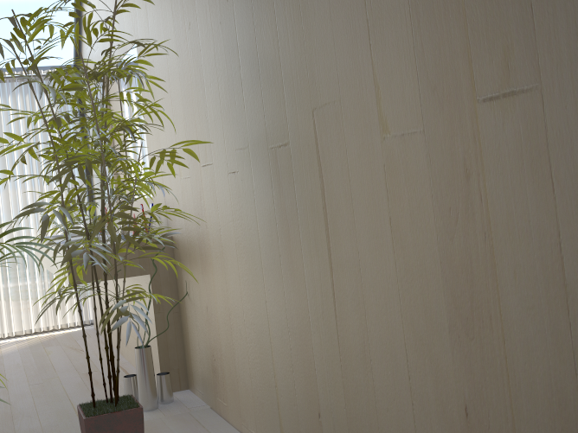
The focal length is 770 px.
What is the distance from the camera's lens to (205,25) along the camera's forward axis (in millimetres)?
2951

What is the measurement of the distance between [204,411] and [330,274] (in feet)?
5.11

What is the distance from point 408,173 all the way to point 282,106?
72 cm

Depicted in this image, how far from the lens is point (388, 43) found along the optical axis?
5.66ft

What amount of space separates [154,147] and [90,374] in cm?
164

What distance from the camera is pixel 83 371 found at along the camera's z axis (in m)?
4.55

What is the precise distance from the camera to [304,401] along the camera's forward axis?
8.07ft

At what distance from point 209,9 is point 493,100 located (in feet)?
5.61

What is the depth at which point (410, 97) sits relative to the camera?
1673mm

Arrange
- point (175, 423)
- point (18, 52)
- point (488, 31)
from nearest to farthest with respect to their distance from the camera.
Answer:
1. point (488, 31)
2. point (175, 423)
3. point (18, 52)

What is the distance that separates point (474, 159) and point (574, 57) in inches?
12.5

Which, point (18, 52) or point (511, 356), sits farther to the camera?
point (18, 52)

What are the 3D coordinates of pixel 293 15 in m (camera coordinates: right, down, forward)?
(0.01, -0.58, 2.18)

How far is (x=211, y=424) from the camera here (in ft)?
10.7

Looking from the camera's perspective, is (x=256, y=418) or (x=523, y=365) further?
(x=256, y=418)

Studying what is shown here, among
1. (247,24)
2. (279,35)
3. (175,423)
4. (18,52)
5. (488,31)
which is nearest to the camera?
(488,31)

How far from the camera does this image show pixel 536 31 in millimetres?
1297

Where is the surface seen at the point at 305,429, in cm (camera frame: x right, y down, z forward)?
(5, 67, 248)

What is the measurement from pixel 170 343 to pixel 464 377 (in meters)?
2.43

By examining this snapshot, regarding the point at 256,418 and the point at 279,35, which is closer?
the point at 279,35

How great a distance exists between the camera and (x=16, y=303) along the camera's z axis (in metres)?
5.92

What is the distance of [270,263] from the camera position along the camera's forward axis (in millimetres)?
2595

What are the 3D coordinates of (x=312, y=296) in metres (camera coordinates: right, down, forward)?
(0.07, 0.24, 2.30)
